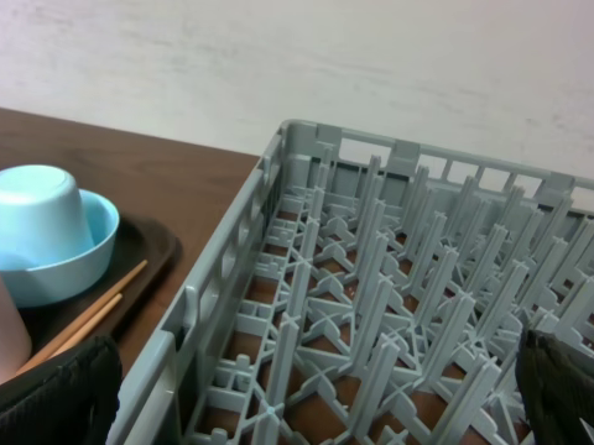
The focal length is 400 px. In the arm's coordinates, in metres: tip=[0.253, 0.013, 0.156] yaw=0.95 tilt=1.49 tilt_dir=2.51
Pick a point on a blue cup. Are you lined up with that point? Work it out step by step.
Blue cup: pixel (29, 216)
Going straight down, the gripper lands: below the picture
Gap right in the picture ~ -0.181 m
Gap up in the picture ~ 0.168 m
Picture right, in the arm's axes = (cos(yaw), sin(yaw)) = (cos(0.95), sin(0.95)) = (0.582, 0.813)
Picture up, in the arm's axes = (-sin(yaw), cos(yaw)) = (-0.813, 0.582)
Move = gap right * picture right + gap up * picture up = -0.181 * (0.582, 0.813) + 0.168 * (-0.813, 0.582) = (-0.242, -0.049) m
Goal = tip + move = (0.253, 0.013) + (-0.242, -0.049) = (0.011, -0.036) m
Distance to move = sqrt((-0.242)**2 + (-0.049)**2) = 0.247 m
Lined up (within 0.02 m)? 0.247 >= 0.02, so no
